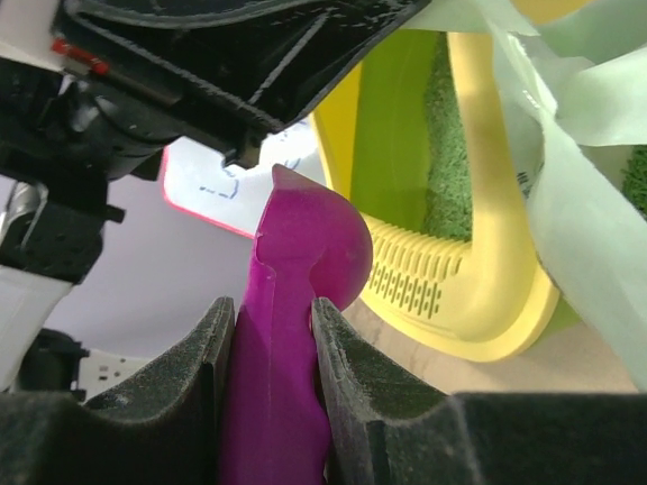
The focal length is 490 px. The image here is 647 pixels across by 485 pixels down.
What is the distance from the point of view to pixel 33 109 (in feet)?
0.751

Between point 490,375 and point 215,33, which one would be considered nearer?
point 215,33

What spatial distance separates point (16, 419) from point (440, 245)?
345mm

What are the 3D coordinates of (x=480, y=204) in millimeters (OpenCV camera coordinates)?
(83, -20, 271)

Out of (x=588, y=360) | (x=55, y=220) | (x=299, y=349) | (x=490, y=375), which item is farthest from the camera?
(x=490, y=375)

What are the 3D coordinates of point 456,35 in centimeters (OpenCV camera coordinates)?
(6.5, -10.2, 24.9)

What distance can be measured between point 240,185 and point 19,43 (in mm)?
528

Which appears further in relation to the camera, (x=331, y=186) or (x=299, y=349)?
(x=331, y=186)

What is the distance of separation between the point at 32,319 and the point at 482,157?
1.069ft

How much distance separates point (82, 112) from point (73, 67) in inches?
2.59

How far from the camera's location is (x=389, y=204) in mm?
505

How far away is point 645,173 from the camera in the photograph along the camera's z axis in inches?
9.21

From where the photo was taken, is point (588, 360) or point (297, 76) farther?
point (588, 360)

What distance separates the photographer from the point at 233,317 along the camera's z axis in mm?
123

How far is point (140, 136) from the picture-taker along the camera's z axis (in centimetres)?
23.1

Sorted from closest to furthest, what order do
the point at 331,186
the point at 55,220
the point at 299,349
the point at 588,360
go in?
the point at 299,349
the point at 55,220
the point at 588,360
the point at 331,186

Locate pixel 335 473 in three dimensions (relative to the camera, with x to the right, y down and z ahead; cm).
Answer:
(0.2, 3.9, 8.1)

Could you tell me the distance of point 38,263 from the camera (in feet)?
0.958

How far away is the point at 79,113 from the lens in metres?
0.231

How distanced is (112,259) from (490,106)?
673 mm

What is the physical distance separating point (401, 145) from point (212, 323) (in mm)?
413

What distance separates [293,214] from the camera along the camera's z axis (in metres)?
0.182

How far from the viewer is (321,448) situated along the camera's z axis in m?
0.097
